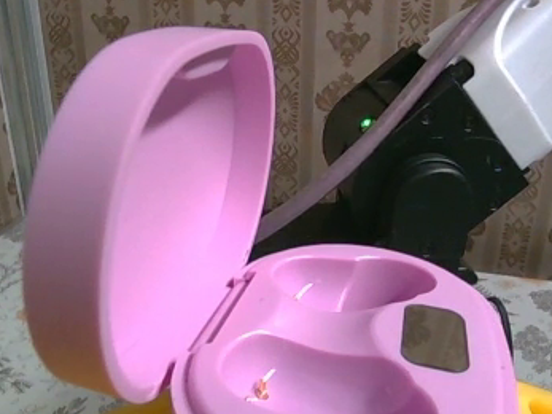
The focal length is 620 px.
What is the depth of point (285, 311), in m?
0.089
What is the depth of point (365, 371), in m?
0.078
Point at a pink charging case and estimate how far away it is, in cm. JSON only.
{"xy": [339, 376], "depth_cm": 7.9}
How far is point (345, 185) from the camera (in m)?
0.244
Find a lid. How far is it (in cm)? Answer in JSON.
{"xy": [145, 201], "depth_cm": 8.6}
